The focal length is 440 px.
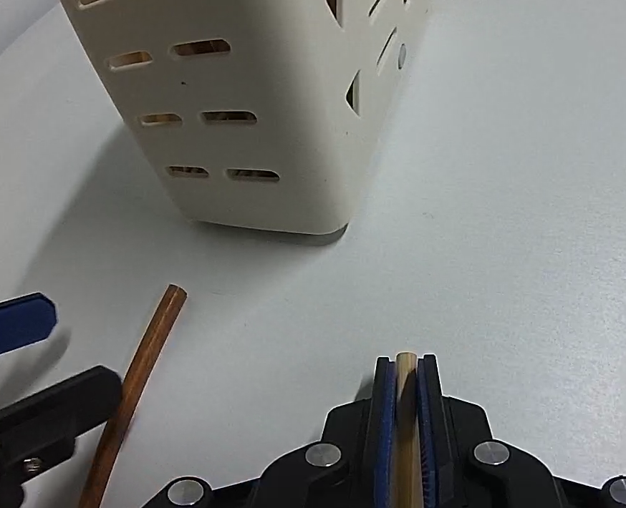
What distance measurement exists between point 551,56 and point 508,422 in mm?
193

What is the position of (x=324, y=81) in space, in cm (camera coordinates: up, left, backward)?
(4.5, -0.2, -11.0)

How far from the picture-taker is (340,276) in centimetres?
14.6

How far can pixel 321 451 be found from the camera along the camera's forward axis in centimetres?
7.7

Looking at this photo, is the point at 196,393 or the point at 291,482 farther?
the point at 196,393

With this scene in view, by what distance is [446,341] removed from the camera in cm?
12.5

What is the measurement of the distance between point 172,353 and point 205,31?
102 millimetres

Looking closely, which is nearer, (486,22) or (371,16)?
(371,16)

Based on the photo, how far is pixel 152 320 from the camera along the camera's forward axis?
0.150 metres

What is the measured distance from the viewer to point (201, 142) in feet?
0.417

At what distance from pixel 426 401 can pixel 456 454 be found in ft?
0.060

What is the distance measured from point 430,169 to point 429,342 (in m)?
0.071

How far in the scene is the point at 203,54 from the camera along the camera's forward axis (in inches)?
3.93

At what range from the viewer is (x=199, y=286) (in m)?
0.158

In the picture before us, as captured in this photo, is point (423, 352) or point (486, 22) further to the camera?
point (486, 22)

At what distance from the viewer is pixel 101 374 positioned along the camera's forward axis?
107 millimetres

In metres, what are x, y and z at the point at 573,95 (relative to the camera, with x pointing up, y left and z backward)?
(0.078, -0.120, -0.173)

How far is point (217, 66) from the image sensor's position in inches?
3.99

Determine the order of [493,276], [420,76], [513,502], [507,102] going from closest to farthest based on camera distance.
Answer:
[513,502] < [493,276] < [507,102] < [420,76]

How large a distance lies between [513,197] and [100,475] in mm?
176

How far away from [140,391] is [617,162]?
0.202 m

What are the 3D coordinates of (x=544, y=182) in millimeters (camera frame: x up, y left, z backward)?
(28, -87, -149)

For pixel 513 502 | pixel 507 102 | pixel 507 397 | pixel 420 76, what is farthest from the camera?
pixel 420 76
